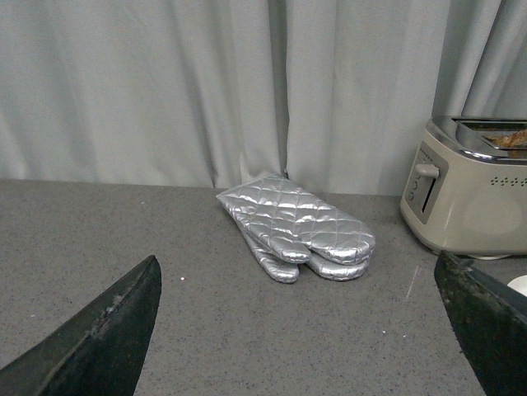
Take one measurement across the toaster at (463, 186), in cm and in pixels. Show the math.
True size: about 22.6 cm
Edges: (463, 117), (463, 253)
Apparent size = 253 - 117 = 136 px
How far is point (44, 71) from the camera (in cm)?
57.8
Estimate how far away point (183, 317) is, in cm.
41.9
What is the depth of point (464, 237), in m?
0.499
